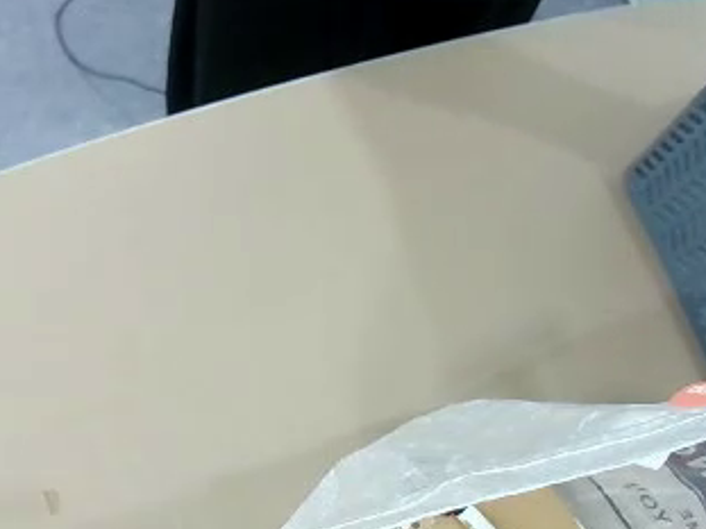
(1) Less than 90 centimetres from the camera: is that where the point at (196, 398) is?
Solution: yes
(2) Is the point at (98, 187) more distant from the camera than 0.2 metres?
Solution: yes
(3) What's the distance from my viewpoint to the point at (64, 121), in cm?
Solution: 144.2 centimetres
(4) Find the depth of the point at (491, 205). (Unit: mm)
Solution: 452 millimetres
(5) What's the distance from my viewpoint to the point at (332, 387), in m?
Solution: 0.433 metres
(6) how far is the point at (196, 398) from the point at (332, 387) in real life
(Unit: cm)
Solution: 7.3 centimetres
